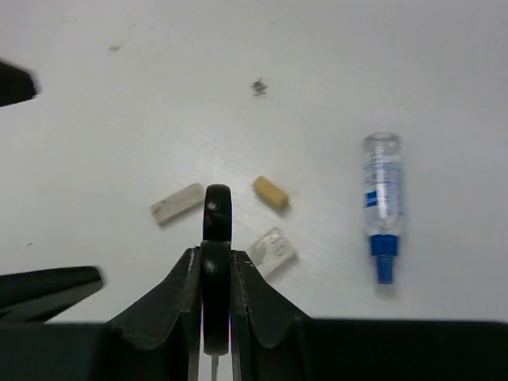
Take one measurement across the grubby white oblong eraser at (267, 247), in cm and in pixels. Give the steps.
Real span ≈ 2.9 cm
Edge pixels: (260, 238), (280, 265)
Apparent span = √((280 - 260)² + (265 - 238)²) = 34 px
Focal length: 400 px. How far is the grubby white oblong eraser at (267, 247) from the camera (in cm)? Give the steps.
Depth = focal length · real span / apparent span = 400 · 2.9 / 34 = 34.1 cm
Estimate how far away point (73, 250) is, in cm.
40.5
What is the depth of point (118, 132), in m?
0.44
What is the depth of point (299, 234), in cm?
35.6
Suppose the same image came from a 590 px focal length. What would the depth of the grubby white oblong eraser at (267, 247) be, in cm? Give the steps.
Depth = focal length · real span / apparent span = 590 · 2.9 / 34 = 50.3 cm
